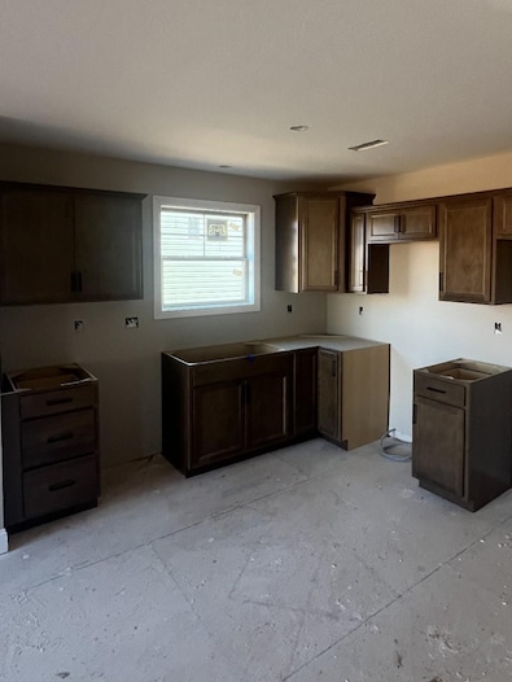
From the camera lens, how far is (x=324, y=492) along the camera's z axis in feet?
12.1

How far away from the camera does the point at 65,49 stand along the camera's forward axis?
1844 mm

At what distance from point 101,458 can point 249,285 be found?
1.94m

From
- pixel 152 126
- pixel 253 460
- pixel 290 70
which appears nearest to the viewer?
pixel 290 70

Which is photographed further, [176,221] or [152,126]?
[176,221]

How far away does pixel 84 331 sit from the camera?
3.95m

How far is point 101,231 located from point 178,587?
2424 mm

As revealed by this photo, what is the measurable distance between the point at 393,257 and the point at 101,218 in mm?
2529

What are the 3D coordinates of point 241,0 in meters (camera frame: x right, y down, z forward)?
(-0.04, -1.05, 1.38)

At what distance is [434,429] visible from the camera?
3418 mm

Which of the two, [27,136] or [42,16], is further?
[27,136]

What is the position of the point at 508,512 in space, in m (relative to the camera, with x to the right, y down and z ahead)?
(1.73, 1.15, 3.25)

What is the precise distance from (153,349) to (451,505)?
2622 millimetres

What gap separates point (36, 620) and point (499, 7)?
3185mm

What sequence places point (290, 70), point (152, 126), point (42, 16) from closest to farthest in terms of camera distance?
point (42, 16), point (290, 70), point (152, 126)

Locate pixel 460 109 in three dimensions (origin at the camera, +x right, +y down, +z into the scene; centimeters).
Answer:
(107, -122, 229)

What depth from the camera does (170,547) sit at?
122 inches

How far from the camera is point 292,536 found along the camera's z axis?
3.15 metres

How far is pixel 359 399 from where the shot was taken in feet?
14.5

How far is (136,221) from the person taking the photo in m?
3.83

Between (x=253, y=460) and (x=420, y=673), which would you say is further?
(x=253, y=460)

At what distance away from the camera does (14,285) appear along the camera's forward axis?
3453mm

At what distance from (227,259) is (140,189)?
1022 mm
